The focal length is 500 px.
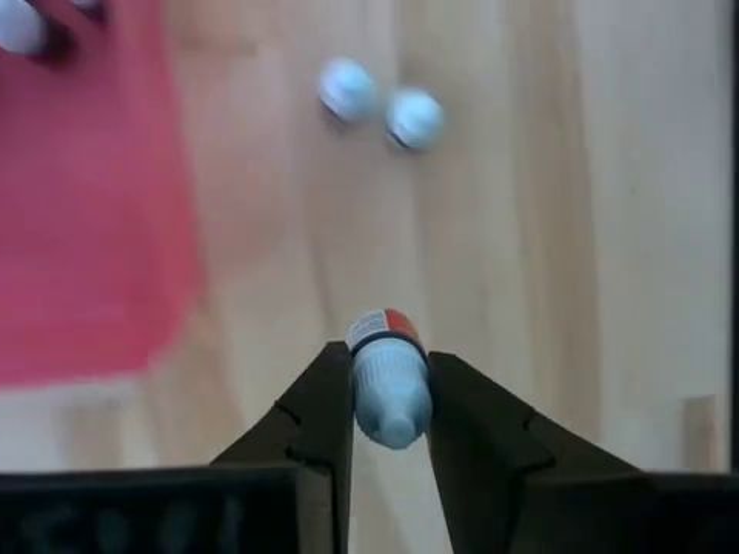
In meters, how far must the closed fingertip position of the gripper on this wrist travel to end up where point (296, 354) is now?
0.123

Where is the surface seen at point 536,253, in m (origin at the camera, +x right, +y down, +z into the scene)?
(0.075, -0.011, 0.229)

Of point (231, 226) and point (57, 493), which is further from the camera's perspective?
point (231, 226)

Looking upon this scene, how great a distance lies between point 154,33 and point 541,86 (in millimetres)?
162

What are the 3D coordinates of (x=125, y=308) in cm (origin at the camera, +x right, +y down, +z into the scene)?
(-10.5, 1.4, 21.0)

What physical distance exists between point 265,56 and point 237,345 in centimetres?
12.4

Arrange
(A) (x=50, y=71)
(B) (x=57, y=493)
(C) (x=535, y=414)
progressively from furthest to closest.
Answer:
(A) (x=50, y=71) → (C) (x=535, y=414) → (B) (x=57, y=493)

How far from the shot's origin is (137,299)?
21.0 centimetres

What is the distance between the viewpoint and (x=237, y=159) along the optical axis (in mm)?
208

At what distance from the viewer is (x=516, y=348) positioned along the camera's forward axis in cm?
23.5

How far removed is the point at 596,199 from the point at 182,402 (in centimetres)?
20.9

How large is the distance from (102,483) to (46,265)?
209 mm

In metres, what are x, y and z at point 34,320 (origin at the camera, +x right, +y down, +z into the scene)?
(-0.144, 0.019, 0.207)

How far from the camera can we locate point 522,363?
0.775ft

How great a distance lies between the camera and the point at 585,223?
0.229m

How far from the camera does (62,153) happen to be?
19.8 cm

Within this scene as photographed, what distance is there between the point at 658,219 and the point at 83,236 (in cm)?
25.3

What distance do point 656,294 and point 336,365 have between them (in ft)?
0.667

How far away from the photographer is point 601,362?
0.240 metres

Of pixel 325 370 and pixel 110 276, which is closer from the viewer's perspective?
pixel 325 370

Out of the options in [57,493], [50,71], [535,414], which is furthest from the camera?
[50,71]

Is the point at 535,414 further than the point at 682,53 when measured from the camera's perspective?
No

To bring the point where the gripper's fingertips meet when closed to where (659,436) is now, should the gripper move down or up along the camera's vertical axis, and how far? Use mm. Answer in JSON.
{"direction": "down", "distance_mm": 59}

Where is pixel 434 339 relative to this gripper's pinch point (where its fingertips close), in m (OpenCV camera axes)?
(0.024, 0.009, 0.121)

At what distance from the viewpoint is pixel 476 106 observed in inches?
8.49

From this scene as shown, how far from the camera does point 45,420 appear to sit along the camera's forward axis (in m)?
0.218

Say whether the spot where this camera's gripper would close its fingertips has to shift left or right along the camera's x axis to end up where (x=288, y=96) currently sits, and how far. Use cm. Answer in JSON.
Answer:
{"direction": "left", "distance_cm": 3.9}
